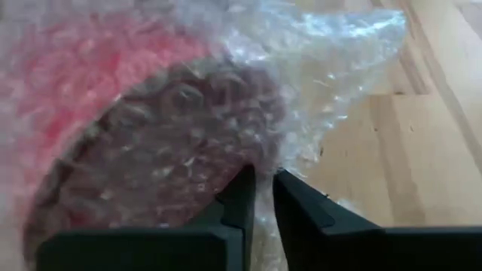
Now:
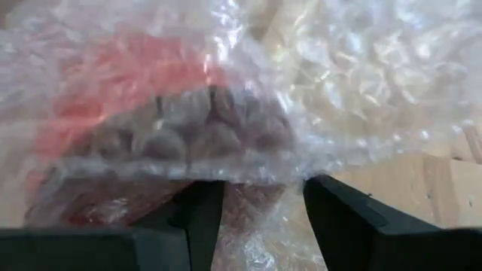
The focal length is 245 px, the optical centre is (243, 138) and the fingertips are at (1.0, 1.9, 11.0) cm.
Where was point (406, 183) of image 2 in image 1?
[356, 121]
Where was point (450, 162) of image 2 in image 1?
[392, 98]
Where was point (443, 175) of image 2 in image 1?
[387, 109]
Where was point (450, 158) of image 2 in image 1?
[392, 94]
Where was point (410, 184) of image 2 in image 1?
[359, 121]
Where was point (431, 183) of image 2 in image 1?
[377, 118]
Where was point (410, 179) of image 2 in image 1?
[359, 117]
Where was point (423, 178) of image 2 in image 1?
[370, 115]
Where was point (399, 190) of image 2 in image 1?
[349, 128]
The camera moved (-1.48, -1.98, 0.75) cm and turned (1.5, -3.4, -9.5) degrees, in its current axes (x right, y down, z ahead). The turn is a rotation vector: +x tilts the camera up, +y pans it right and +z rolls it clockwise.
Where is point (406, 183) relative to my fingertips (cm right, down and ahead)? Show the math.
In image 1: (356, 121)
Lens distortion: small
Corrected for the turn = (356, 121) rotated by (-1.5, 3.4, 9.5) degrees = (375, 148)
Disparity in y = 148 − 183 = -35 px
Pixels from centre = 148 − 138 = 10 px
Depth = (focal length × move down − pixels from centre × move ahead) / disparity = (245 × (-1.98) − 10 × 0.75) / (-35) = (-485.1 − 7.5) / (-35) = -492.6 / (-35) = 14.1 cm
Right of the camera = (x − centre x) × depth / focal length = (406 − 243) × 14.1 / 245 = 9.4 cm
Down from the camera = (y − centre y) × depth / focal length = (183 − 138) × 14.1 / 245 = 2.6 cm
From the fingertips = (right, down, depth) − fingertips = (9.4, 2.6, 14.1) − (1.0, 1.9, 11.0) = (8.4, 0.7, 3.1) cm
Between the fingers? no
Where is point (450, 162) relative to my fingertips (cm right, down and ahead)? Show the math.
In image 1: (392, 98)
Lens distortion: small
Corrected for the turn = (392, 98) rotated by (-1.5, 3.4, 9.5) degrees = (416, 130)
Disparity in x = 416 − 450 = -34 px
Pixels from centre = 416 − 243 = 173 px
Depth = (focal length × move right − pixels from centre × move ahead) / disparity = (245 × (-1.48) − 173 × 0.75) / (-34) = (-362.6 − 129.75) / (-34) = -492.35 / (-34) = 14.5 cm
Right of the camera ≈ 12.5 cm
Down from the camera ≈ 1.5 cm
From the fingertips = (right, down, depth) − fingertips = (12.5, 1.5, 14.5) − (1.0, 1.9, 11.0) = (11.5, -0.4, 3.5) cm
Between the fingers? no
